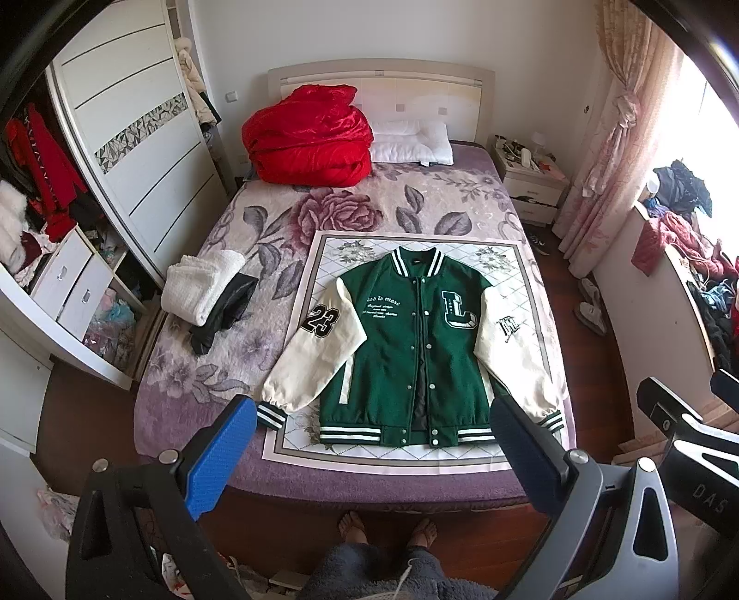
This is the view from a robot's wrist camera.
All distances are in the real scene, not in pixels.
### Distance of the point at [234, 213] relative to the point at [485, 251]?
1.33 meters

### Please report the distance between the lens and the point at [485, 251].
1.20 meters

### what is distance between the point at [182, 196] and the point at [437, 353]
1.84 meters

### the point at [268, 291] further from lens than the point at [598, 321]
no

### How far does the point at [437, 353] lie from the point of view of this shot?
0.94 meters

